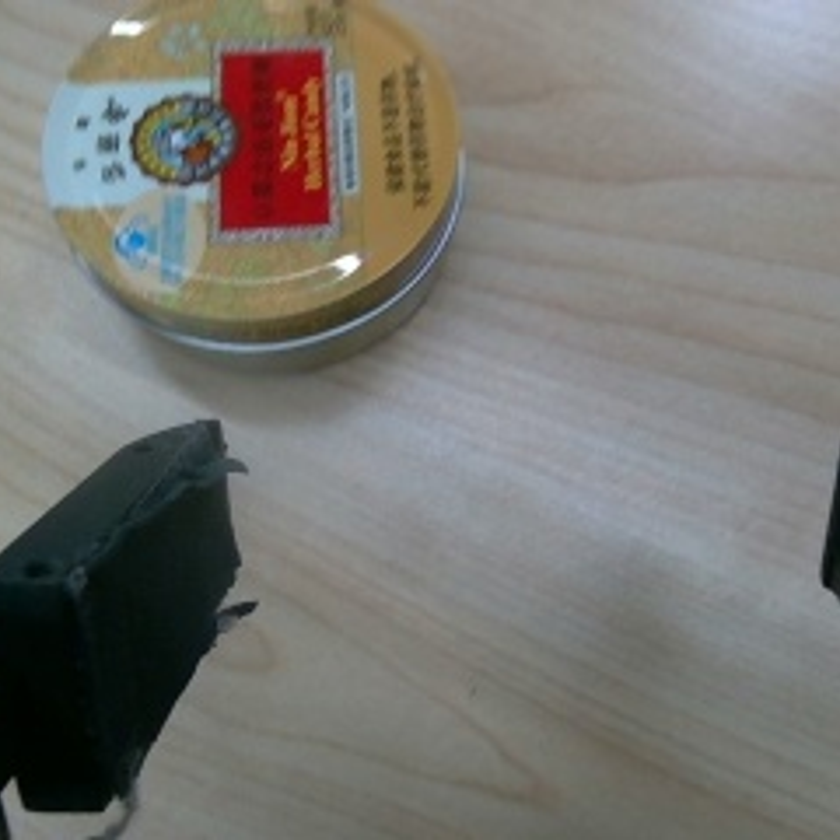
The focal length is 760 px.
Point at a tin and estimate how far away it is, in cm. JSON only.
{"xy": [253, 155], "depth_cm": 12.6}
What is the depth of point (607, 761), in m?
0.122
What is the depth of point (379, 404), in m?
0.138
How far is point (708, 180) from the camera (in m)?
0.157
